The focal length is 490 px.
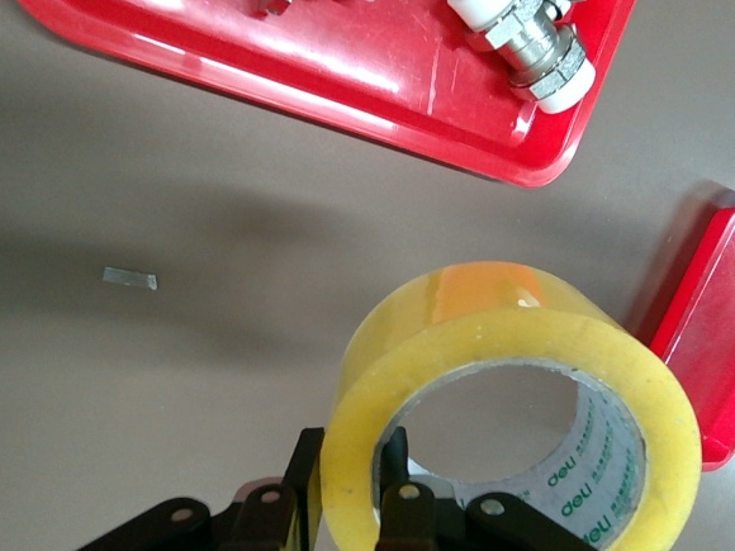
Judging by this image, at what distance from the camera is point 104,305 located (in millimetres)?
292

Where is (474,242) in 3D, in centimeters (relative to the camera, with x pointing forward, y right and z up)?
(37.7, 8.3, 2.6)

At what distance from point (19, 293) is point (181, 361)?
0.321 ft

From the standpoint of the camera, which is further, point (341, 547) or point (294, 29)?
point (294, 29)

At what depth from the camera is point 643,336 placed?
1.664 ft

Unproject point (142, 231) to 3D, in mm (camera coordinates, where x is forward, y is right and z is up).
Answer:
(285, -129, 26)

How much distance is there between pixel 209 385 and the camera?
1.109ft

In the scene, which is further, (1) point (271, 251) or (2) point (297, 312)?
(2) point (297, 312)

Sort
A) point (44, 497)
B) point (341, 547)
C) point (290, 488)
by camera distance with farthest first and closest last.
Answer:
point (44, 497) > point (341, 547) > point (290, 488)

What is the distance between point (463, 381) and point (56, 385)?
0.991 feet

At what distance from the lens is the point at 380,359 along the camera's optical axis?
5.16 inches

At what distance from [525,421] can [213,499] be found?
29.6 centimetres

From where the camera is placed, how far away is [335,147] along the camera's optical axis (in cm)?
30.8

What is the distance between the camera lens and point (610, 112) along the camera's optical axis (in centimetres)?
38.2

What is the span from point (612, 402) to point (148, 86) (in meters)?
0.259

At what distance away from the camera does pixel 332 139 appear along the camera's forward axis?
0.306 metres

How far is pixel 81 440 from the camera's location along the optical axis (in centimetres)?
31.8

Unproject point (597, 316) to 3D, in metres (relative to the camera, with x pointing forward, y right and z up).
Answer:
(0.131, 0.062, -0.011)

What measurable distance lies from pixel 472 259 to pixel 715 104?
271 mm

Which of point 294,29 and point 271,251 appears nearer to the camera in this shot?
point 294,29

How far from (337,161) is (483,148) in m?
0.098

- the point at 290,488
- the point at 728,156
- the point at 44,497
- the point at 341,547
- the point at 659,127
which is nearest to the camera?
the point at 290,488

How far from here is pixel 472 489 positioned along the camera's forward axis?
18.9 cm
